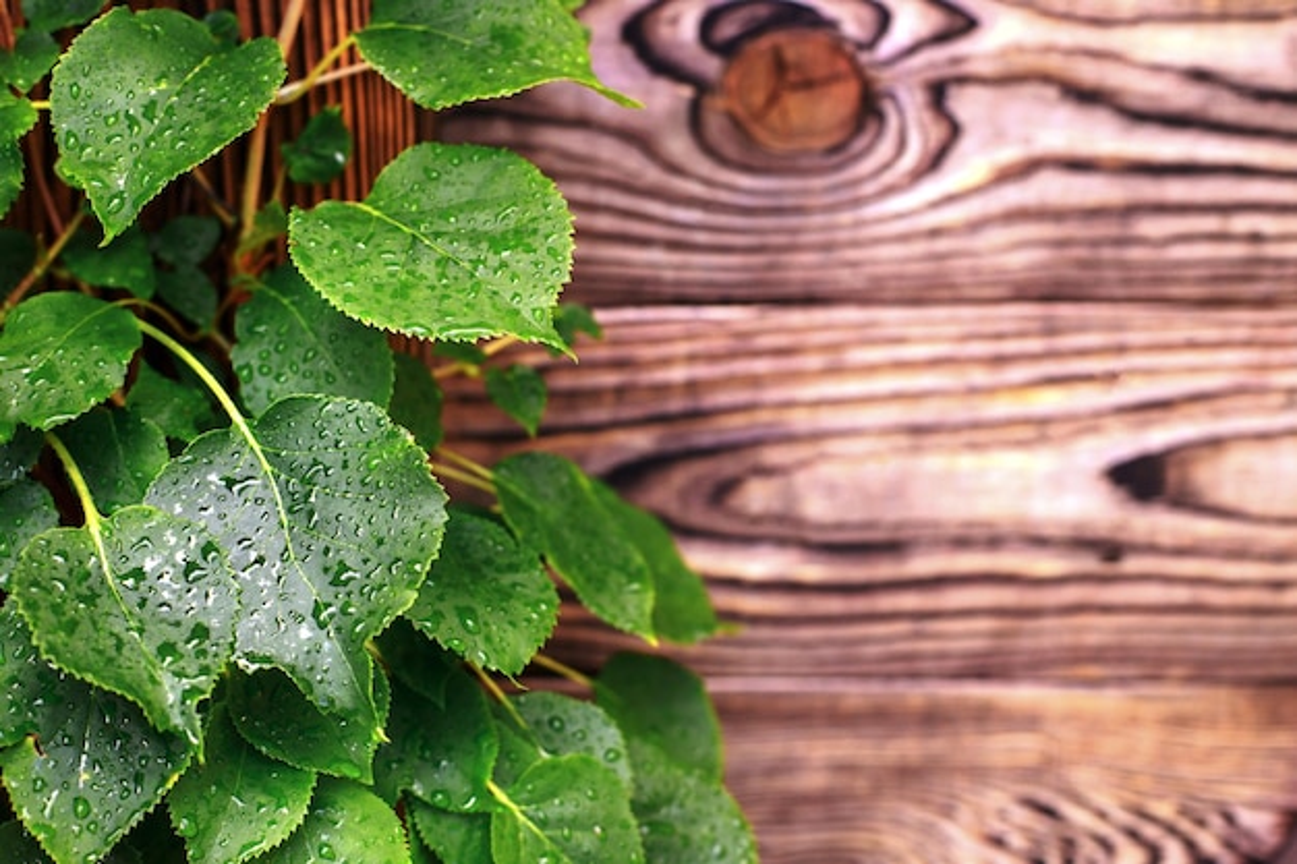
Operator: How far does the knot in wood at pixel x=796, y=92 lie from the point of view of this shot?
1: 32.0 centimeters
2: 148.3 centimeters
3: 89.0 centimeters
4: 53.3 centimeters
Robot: 4
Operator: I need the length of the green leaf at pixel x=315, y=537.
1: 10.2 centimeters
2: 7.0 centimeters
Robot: 2
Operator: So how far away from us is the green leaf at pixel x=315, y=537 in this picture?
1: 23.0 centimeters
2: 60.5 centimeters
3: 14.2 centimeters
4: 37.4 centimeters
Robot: 4
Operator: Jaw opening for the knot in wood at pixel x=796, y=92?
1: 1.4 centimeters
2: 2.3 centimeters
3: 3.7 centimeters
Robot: 3
